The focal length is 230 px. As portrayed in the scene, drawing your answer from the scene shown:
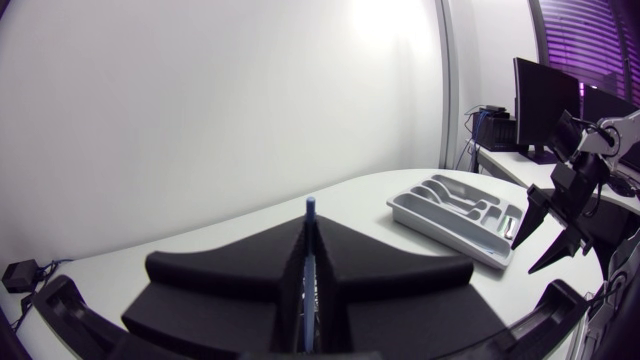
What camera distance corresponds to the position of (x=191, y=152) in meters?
0.556

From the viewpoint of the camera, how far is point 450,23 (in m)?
0.661

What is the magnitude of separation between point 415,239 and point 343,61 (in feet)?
2.034

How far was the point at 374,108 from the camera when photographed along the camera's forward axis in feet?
2.872

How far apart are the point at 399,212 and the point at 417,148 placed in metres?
0.705

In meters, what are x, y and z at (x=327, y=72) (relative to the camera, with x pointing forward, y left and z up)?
(0.721, -0.057, 0.306)

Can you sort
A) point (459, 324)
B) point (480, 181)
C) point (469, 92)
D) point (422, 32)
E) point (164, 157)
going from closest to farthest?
point (459, 324), point (164, 157), point (480, 181), point (422, 32), point (469, 92)

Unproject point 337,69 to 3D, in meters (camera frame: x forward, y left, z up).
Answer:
(0.739, -0.094, 0.326)

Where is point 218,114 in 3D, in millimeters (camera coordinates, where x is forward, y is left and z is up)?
(574, 251, 133)

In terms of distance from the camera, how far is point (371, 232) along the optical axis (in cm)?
53.4

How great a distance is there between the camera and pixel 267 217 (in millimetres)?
644

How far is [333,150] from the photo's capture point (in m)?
0.811

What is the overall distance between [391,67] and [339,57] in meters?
0.293

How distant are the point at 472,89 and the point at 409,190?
5.201ft

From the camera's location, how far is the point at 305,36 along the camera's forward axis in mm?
646

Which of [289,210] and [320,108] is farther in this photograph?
[320,108]

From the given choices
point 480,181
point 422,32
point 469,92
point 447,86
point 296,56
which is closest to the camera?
point 296,56

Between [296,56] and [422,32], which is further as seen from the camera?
[422,32]

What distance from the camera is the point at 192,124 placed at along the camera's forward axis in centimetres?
54.1

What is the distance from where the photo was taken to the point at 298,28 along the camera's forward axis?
0.625 metres

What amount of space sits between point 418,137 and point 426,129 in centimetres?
9.1

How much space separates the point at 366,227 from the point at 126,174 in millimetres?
660
